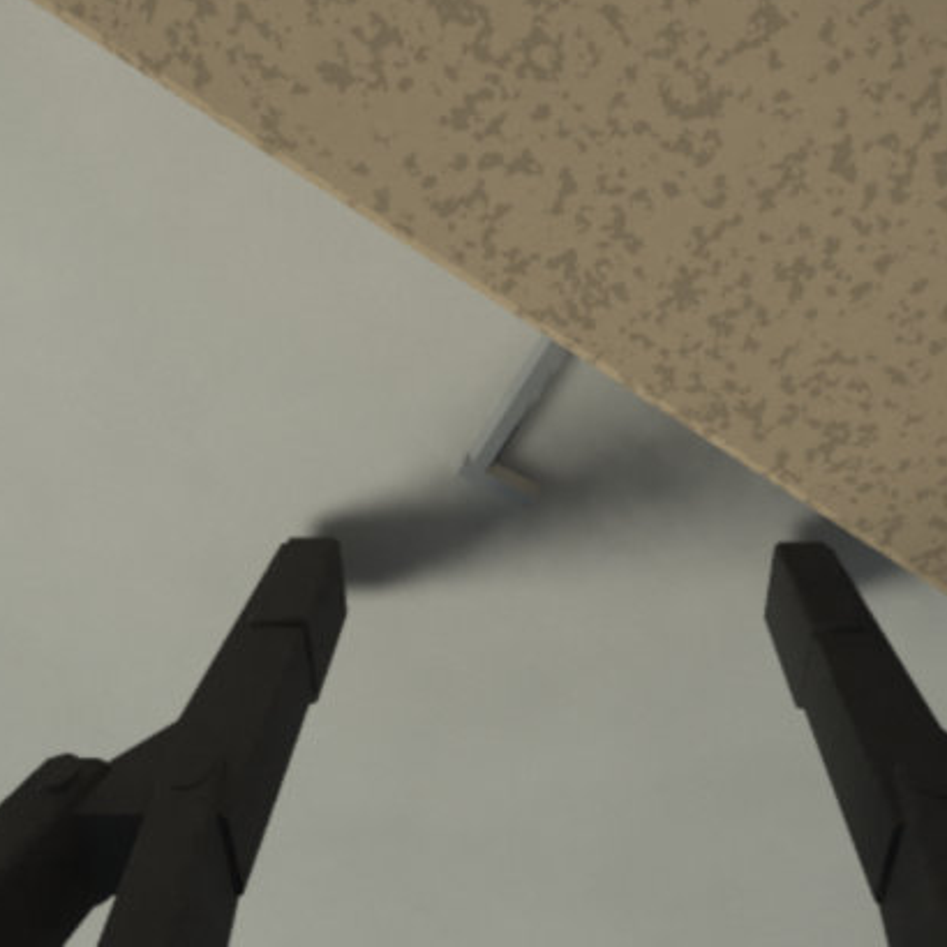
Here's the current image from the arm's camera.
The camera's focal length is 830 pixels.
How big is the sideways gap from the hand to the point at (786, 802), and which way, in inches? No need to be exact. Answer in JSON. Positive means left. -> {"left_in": -2}
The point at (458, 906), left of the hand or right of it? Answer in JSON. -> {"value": "left"}
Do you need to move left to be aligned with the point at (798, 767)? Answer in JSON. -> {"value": false}
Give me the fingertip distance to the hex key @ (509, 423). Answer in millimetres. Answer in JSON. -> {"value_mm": 32}
